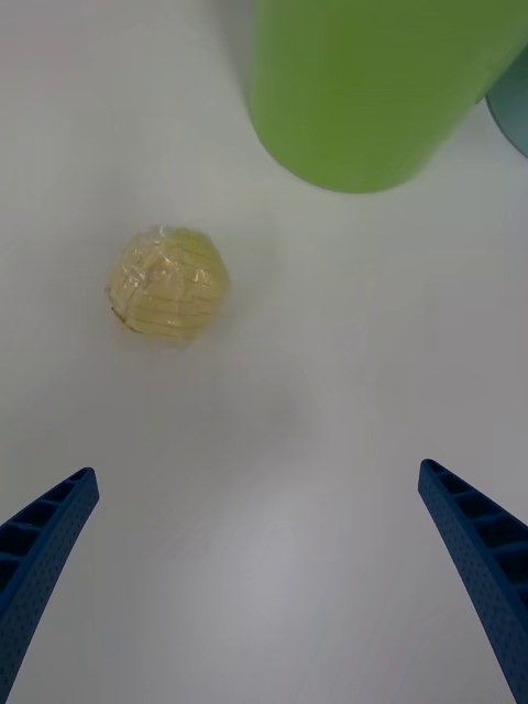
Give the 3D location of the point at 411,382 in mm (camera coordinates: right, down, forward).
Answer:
(100, 19, 288)

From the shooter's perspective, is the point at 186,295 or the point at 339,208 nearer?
the point at 186,295

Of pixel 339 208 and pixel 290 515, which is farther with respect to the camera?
pixel 339 208

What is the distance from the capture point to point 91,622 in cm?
23.2

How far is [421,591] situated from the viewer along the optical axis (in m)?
0.26

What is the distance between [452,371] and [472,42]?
0.19 meters

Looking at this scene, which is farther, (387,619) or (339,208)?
(339,208)

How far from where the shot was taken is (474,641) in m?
0.26

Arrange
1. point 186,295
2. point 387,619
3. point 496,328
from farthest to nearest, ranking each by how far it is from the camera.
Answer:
point 496,328
point 387,619
point 186,295

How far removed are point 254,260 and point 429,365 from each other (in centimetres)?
13.9

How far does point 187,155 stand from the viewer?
1.023 ft

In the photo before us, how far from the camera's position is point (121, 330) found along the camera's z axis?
0.27 m

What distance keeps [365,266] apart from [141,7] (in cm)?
27.4

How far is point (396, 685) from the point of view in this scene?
0.25 meters

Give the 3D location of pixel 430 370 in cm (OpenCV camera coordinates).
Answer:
(11.4, 1.1, 29.2)

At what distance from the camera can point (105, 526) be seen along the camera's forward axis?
9.60 inches

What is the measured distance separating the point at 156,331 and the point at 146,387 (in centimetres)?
4.6

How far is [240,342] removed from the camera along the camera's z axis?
28.1 cm

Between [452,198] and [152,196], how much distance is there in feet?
0.73

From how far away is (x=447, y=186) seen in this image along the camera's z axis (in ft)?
1.08

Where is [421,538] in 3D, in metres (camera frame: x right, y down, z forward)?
(0.099, 0.115, 0.269)

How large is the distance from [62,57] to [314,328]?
0.28 metres

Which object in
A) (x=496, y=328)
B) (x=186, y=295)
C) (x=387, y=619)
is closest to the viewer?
(x=186, y=295)
